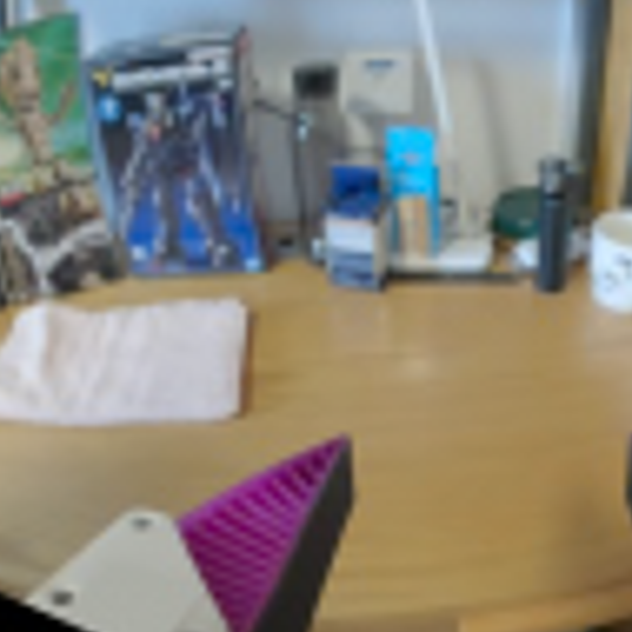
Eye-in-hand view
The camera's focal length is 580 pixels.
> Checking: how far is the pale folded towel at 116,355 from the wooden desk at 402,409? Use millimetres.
About 330 millimeters.
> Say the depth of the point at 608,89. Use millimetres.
About 690 millimeters.
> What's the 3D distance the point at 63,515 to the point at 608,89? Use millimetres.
About 845 millimeters.
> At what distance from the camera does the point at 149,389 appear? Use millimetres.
About 595 millimeters.
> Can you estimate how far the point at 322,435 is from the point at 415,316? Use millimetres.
About 201 millimeters.
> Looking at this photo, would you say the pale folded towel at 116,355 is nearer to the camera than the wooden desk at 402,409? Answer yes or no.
No.
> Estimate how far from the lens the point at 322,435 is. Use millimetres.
About 537 millimeters.
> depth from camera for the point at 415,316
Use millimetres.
About 664 millimeters.
